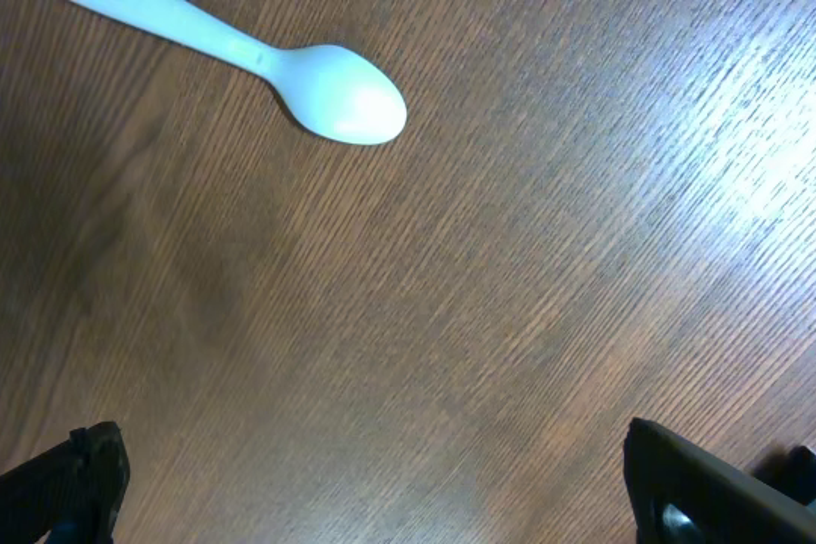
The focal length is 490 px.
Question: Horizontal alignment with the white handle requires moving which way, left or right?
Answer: left

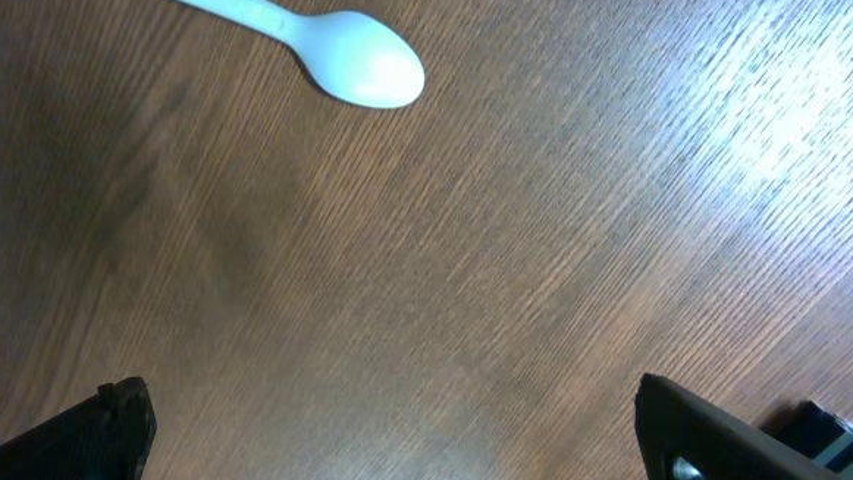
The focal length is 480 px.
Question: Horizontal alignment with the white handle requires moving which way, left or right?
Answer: left

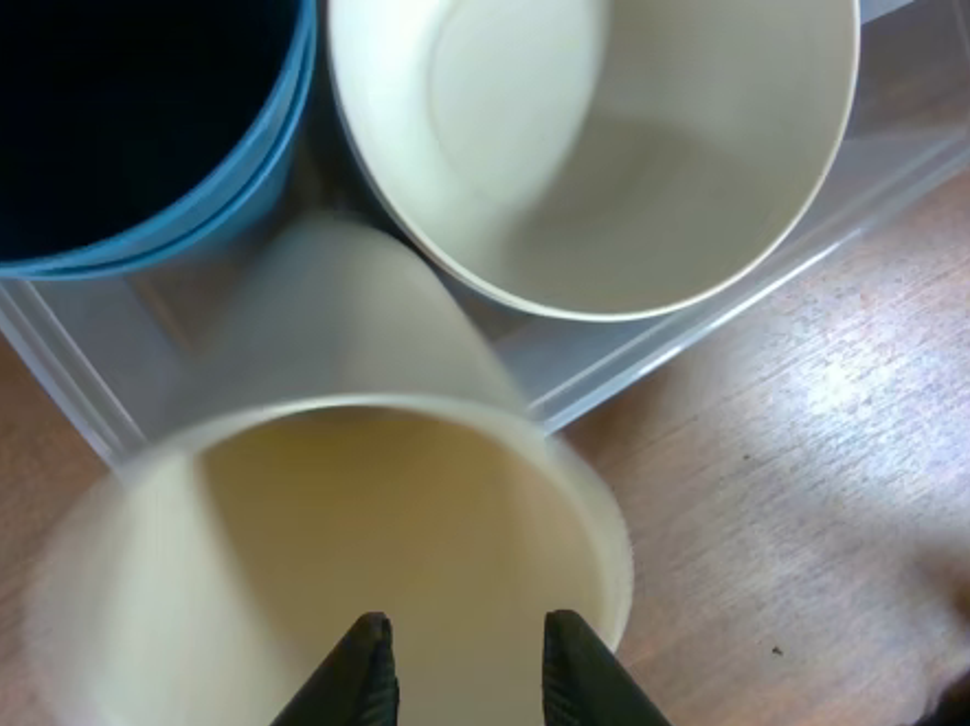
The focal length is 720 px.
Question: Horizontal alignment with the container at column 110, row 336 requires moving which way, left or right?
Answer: left

